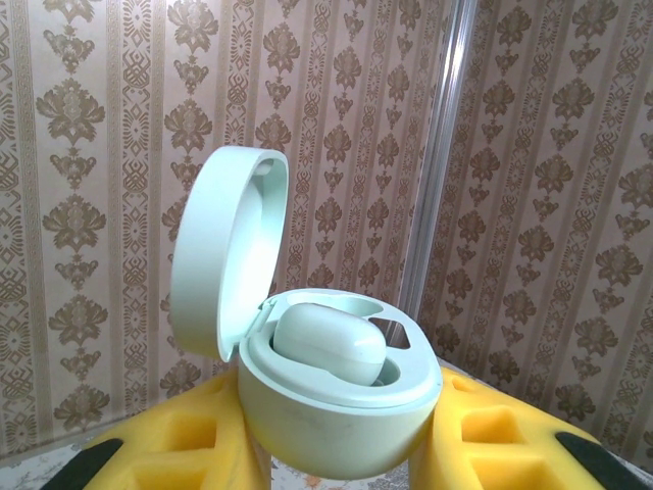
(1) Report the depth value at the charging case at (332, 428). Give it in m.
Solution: 0.061 metres
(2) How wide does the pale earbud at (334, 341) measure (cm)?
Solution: 1.1 centimetres
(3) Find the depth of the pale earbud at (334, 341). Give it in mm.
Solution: 68 millimetres
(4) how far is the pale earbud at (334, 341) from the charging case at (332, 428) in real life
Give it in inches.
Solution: 0.5 inches
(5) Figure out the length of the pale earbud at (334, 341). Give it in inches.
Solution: 0.8 inches
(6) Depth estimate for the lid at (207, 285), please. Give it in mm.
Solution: 60 millimetres
